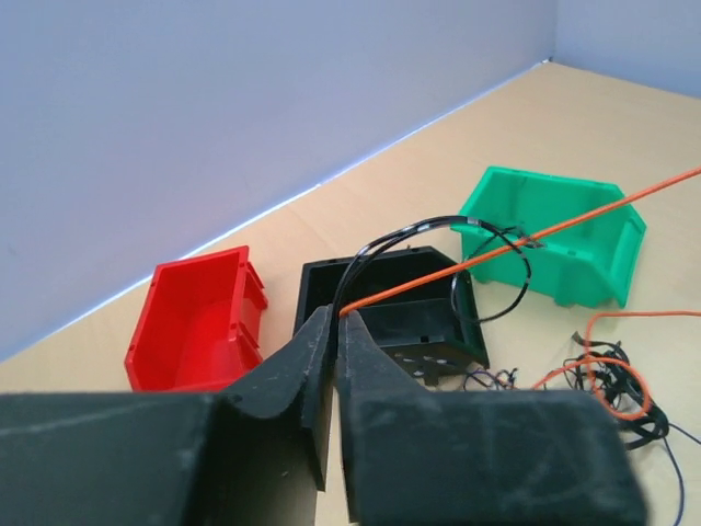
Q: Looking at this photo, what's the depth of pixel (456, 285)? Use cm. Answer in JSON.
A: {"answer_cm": 45.0}
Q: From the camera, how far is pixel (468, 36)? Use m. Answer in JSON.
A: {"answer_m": 0.722}
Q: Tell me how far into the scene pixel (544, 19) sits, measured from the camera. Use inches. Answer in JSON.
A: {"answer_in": 31.1}
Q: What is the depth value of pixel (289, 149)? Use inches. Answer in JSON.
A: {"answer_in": 26.0}
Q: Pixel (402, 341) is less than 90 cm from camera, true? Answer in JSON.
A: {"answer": true}
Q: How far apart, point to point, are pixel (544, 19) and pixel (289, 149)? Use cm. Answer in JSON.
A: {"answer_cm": 55.1}
